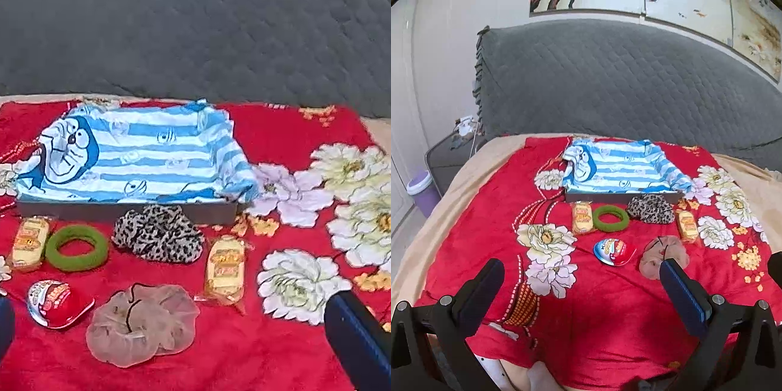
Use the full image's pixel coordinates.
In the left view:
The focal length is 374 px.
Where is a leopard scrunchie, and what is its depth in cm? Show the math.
Pixel: (159, 234)
Edges: (114, 233), (203, 236)
Size in pixels = sqrt((203 - 114)^2 + (236 - 233)^2) = 89 px
Actual size: about 10.5 cm
Distance from the camera = focal length * actual size / size in pixels = 374 * 10.5 / 89 = 44.1 cm
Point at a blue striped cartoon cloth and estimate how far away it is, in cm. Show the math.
Pixel: (139, 157)
Edges: (31, 153), (243, 152)
Size in pixels = sqrt((243 - 31)^2 + (153 - 152)^2) = 212 px
Actual size: about 31.8 cm
Distance from the camera = focal length * actual size / size in pixels = 374 * 31.8 / 212 = 56.1 cm
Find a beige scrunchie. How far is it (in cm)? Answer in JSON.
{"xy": [142, 325], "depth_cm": 31.2}
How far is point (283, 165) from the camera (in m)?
0.591
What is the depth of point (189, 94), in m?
0.876
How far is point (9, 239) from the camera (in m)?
0.461
